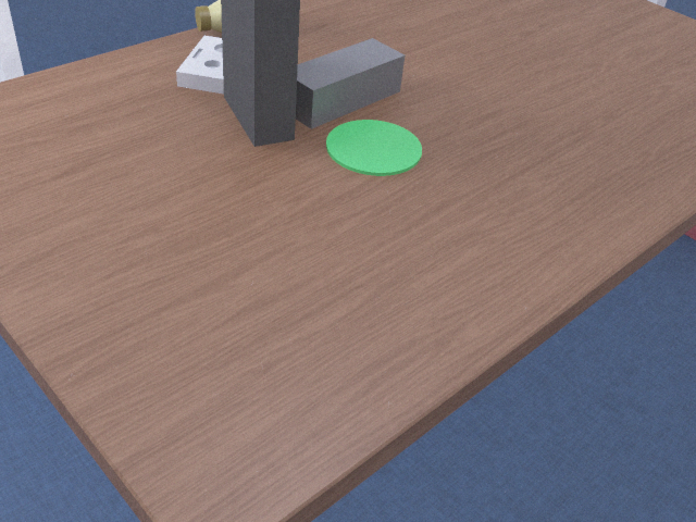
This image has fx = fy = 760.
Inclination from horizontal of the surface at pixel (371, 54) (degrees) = 0
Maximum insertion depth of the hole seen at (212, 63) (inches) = 0.3
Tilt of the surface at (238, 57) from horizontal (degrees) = 90
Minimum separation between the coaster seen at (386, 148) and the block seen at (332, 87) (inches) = 0.7
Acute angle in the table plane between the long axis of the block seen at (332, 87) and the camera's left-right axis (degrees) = 44
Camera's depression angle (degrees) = 41
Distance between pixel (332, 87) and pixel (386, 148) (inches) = 3.5
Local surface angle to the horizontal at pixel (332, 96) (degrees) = 90
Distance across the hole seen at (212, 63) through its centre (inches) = 0.8
